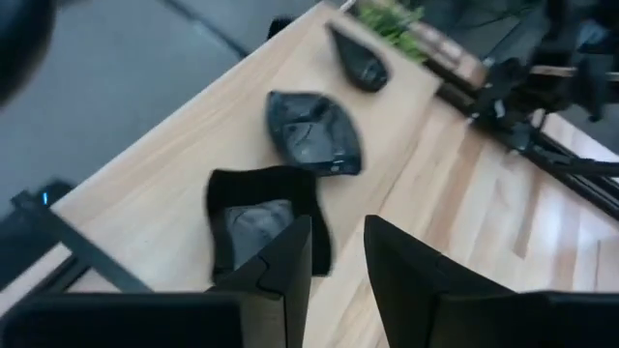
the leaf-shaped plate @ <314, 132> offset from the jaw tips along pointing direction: 18.9 cm
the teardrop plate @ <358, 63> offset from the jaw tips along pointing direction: 27.7 cm
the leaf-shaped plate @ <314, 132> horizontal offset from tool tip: Left: 0.8 cm
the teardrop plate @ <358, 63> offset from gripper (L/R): Right: 4.1 cm
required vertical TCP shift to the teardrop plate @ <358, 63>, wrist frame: Up: 5.6 cm
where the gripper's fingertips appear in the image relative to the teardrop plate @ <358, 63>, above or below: Below
